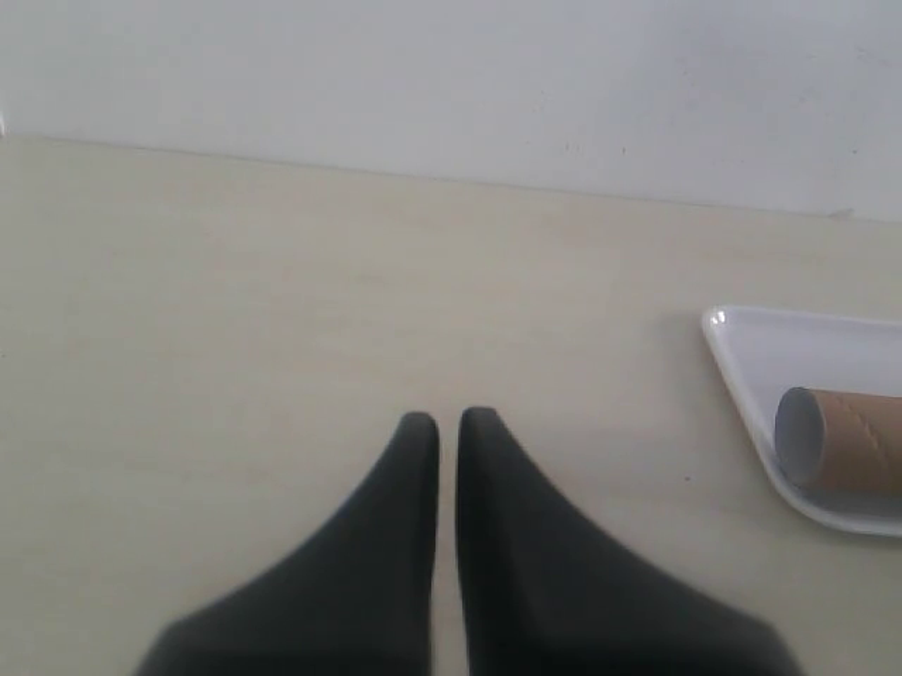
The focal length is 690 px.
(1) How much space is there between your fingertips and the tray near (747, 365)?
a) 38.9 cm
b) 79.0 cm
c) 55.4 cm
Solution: a
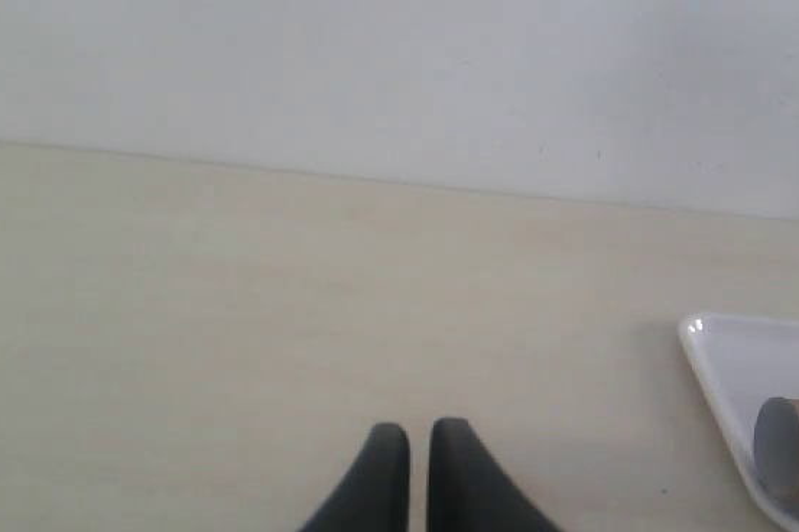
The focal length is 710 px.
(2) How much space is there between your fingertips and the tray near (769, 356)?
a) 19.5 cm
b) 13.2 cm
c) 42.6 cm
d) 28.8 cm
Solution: c
